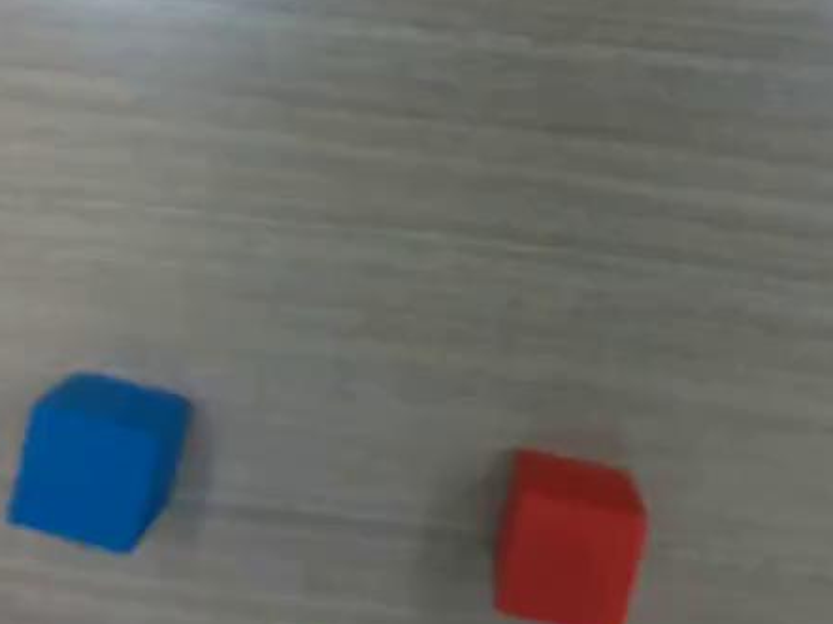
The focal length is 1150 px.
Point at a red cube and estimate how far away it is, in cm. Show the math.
Position in the image: (573, 532)
Opposite edges: (553, 622), (588, 462)
Apparent size = sqrt((588 - 553)**2 + (622 - 462)**2) = 164 px
Physical size ~ 3.4 cm
Depth = focal length * physical size / apparent size = 1150 * 3.4 / 164 = 23.8 cm
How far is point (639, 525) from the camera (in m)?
0.221
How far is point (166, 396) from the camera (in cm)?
24.3
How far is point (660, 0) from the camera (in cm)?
22.9
